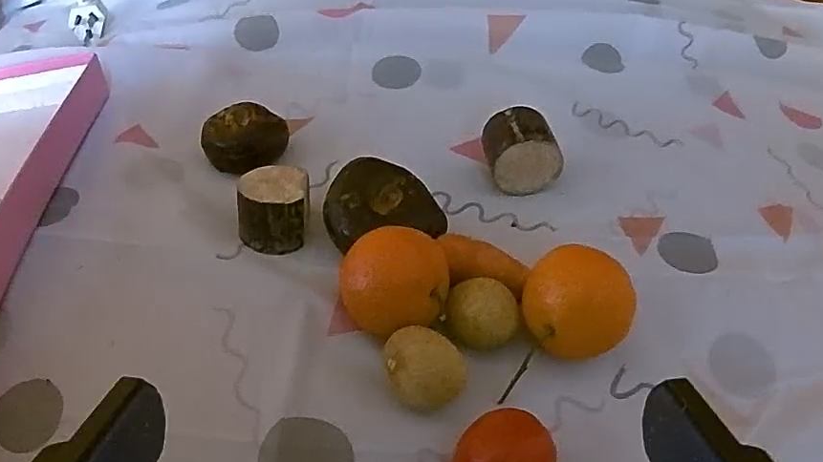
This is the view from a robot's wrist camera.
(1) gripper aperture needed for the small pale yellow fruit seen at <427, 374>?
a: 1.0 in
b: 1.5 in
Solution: a
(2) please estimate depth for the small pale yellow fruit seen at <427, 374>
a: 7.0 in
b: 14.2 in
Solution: a
